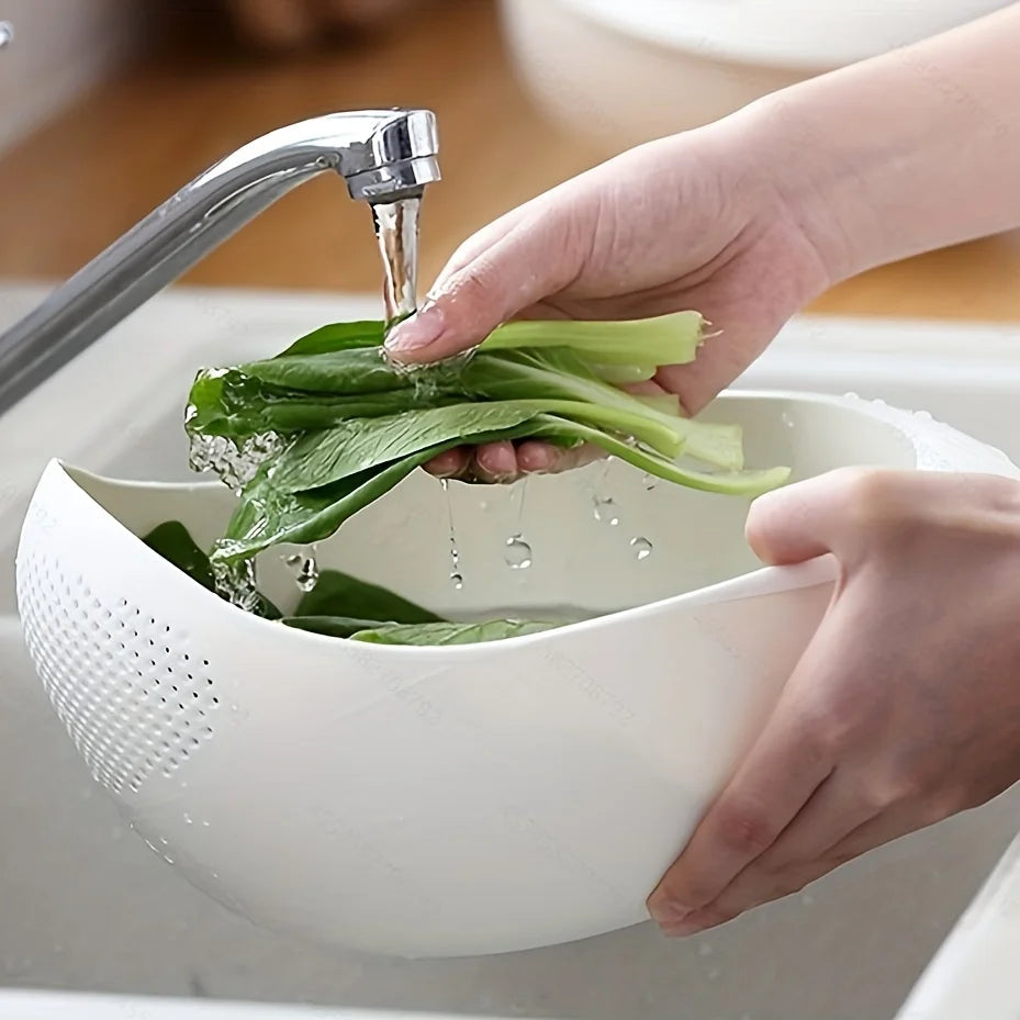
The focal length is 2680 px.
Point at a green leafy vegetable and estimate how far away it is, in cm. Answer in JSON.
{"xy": [432, 417], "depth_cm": 89.2}
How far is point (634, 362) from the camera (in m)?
1.00
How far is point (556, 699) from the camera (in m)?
0.81
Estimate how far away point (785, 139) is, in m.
1.06
